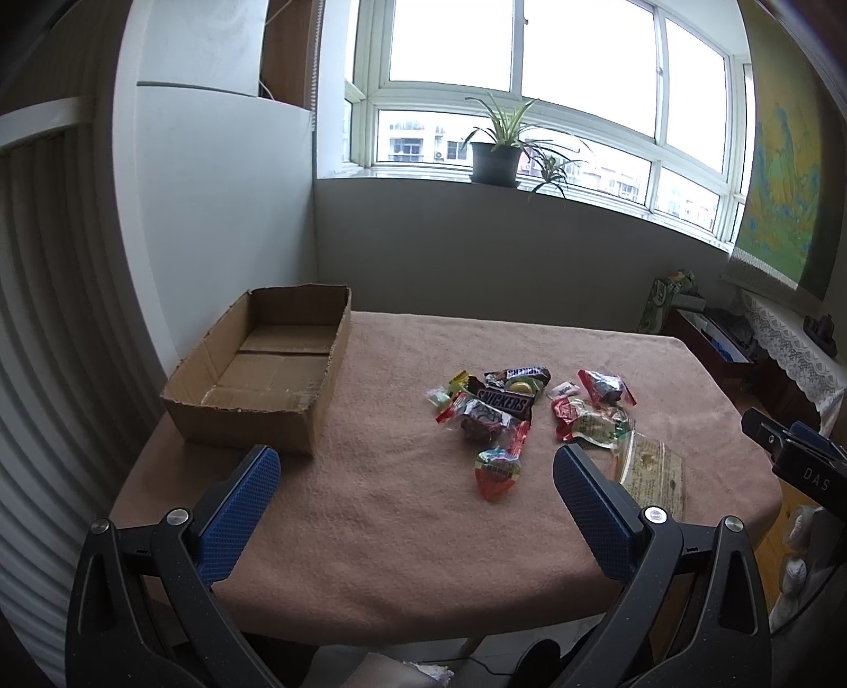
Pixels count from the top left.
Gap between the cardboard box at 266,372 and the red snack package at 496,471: 13.6 cm
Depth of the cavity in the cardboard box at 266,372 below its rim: 5.9 cm
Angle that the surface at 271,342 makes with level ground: 3 degrees
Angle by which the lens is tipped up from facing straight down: 57 degrees
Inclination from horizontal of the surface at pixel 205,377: 84 degrees
